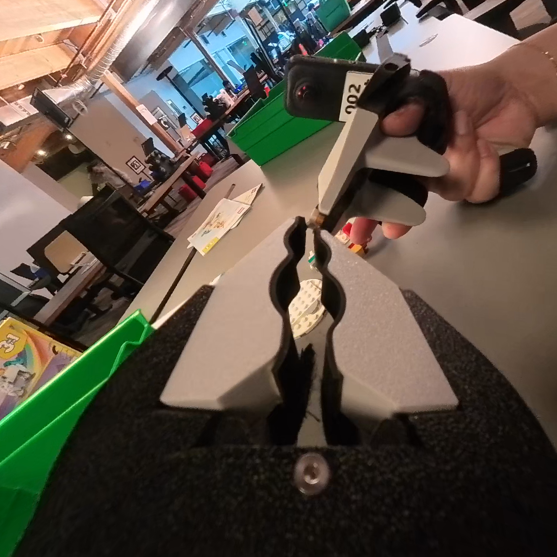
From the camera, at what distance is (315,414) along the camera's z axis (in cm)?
19.9

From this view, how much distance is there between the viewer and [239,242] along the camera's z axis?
49.7cm

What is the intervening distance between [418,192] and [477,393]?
0.522 feet

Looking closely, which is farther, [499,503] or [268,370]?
[268,370]

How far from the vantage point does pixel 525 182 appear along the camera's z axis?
7.41 inches

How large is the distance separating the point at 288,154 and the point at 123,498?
67.5 centimetres

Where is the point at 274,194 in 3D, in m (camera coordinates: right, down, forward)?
(-0.002, -0.152, 0.541)

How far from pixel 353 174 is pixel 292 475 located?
0.133m

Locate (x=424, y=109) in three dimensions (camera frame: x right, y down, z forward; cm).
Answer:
(8.4, -9.7, 16.2)

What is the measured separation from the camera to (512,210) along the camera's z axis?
19.0 centimetres

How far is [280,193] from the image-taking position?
527mm

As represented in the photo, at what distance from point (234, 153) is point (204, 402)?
498.0 cm

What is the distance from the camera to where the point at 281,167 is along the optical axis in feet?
2.069

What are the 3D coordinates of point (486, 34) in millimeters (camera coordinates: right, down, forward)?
(301, -352, 391)

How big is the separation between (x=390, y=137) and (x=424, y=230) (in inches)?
3.90

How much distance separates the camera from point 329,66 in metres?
0.223

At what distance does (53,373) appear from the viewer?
43.3 cm

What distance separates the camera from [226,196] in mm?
780
